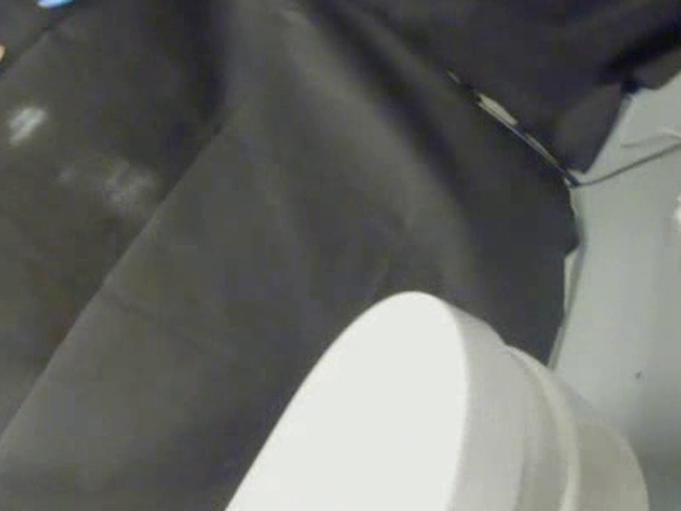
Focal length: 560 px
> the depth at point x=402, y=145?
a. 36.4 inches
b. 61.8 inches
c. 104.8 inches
a
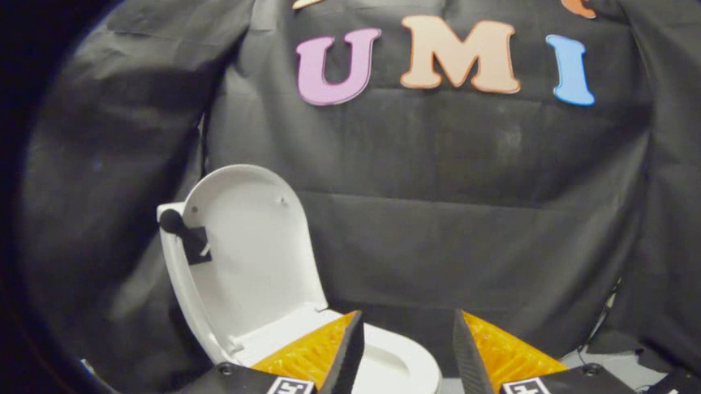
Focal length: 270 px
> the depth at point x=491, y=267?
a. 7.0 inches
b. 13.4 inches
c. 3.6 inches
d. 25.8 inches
d
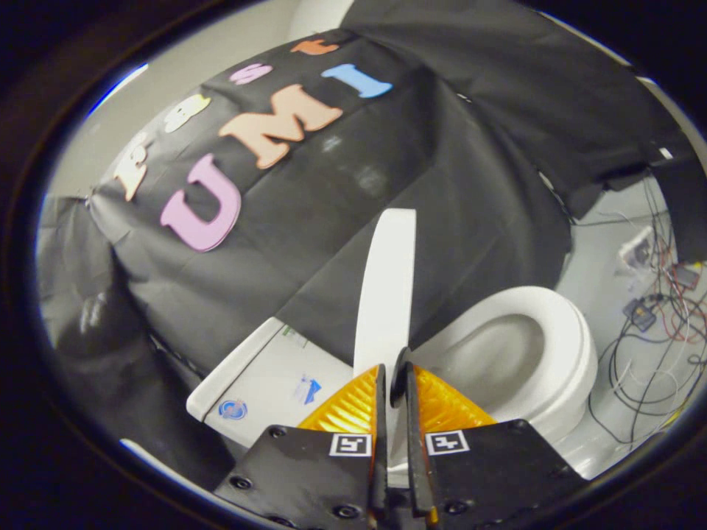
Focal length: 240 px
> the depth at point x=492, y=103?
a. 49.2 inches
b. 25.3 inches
b
